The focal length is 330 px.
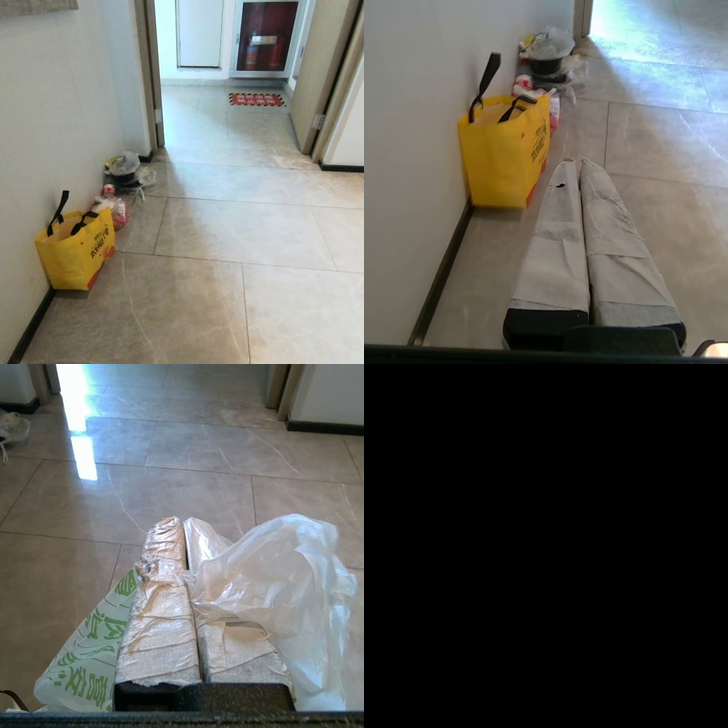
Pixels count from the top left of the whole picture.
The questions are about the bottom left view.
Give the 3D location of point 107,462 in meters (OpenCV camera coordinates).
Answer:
(-0.301, -0.334, 1.287)

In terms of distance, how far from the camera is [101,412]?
1.575m

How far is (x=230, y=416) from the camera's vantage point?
1592 mm

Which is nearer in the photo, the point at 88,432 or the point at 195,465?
the point at 195,465

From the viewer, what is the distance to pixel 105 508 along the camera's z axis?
1103mm

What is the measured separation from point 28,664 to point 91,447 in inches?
36.72

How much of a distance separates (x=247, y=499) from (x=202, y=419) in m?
0.593

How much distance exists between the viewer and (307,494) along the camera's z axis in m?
1.216

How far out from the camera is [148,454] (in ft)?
4.398

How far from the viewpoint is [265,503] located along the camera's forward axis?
116.7 cm

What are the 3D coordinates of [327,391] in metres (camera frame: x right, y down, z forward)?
(0.599, -0.642, 1.405)

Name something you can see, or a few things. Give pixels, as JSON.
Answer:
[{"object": "trash bag", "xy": [274, 582]}]

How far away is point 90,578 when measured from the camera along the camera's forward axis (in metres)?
0.902

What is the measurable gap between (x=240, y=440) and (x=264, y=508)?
1.441 feet

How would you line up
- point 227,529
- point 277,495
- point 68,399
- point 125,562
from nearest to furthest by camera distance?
point 125,562 < point 227,529 < point 277,495 < point 68,399

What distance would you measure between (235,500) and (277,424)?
608 millimetres

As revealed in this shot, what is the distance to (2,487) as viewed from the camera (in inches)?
45.17
